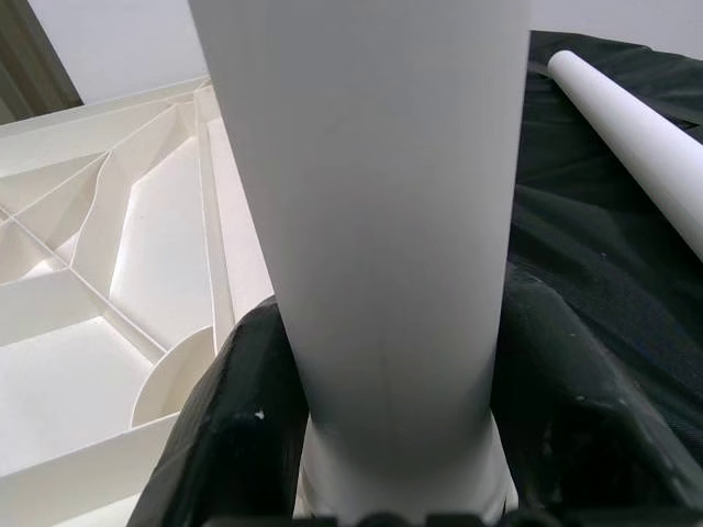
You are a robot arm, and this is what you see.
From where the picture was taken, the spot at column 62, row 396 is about 185mm away.
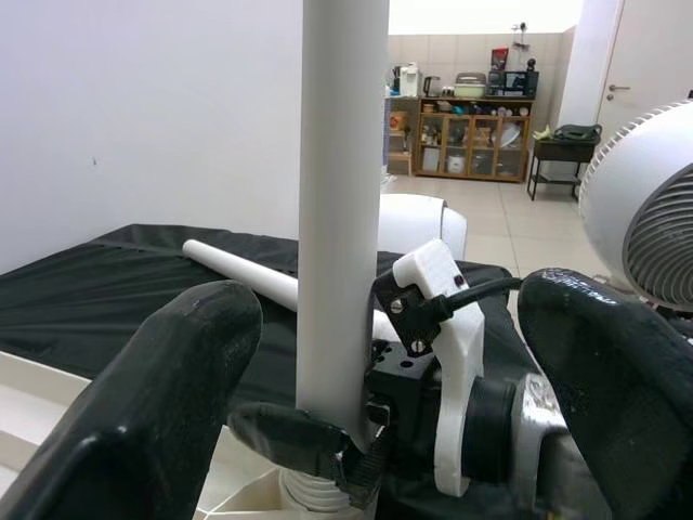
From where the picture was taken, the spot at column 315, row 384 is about 210mm away.
